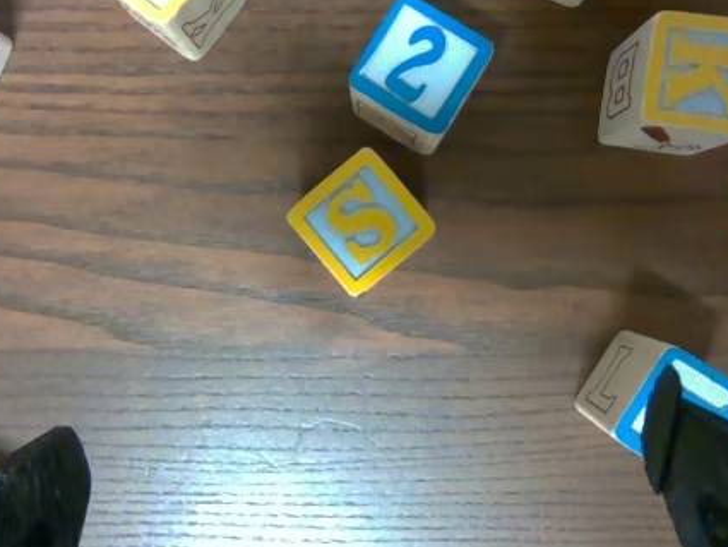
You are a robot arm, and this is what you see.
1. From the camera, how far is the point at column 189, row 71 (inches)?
7.1 in
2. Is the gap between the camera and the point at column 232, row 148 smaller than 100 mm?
no
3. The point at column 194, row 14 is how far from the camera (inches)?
6.2 in
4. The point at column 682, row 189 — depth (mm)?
179 mm
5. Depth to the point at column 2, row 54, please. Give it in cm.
17.7 cm
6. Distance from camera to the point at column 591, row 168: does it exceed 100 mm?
yes
